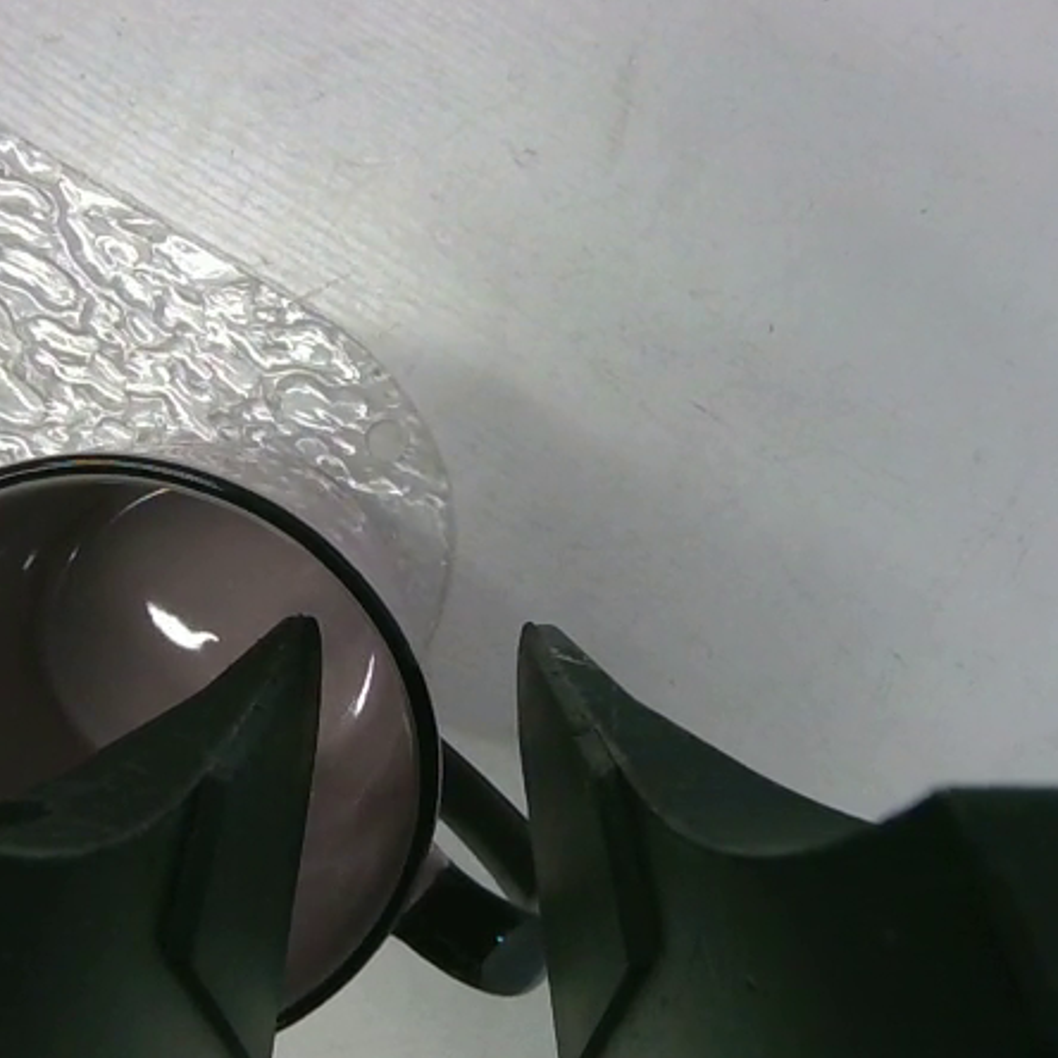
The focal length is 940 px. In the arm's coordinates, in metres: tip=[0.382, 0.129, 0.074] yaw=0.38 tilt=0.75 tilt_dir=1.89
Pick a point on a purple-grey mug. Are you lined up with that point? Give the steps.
Purple-grey mug: pixel (53, 601)
Spot straight below the gripper: (415, 646)
Gap right in the image ≈ -0.073 m
Gap up in the image ≈ -0.002 m
Image right, in the arm's axes = (cos(yaw), sin(yaw)) = (cos(0.38), sin(0.38)) = (0.929, 0.371)
Image up, in the arm's axes = (-sin(yaw), cos(yaw)) = (-0.371, 0.929)
Move = gap right × image right + gap up × image up = -0.073 × (0.929, 0.371) + (-0.002) × (-0.371, 0.929) = (-0.067, -0.029) m
Goal = tip + move = (0.382, 0.129) + (-0.067, -0.029) = (0.315, 0.100) m
Distance to move = √((-0.067)² + (-0.029)²) = 0.073 m
Lined up (within 0.02 m)? 0.073 ≥ 0.02, so no
